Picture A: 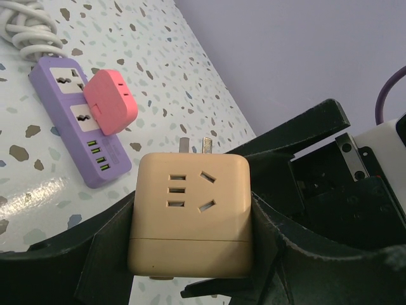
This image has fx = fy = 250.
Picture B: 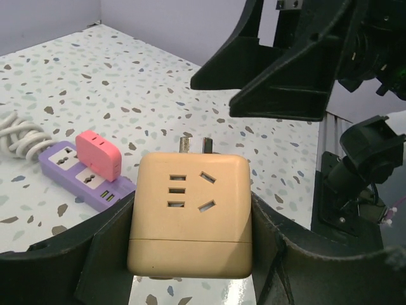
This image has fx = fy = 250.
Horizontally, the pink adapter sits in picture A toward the left.
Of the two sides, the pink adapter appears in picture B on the left.
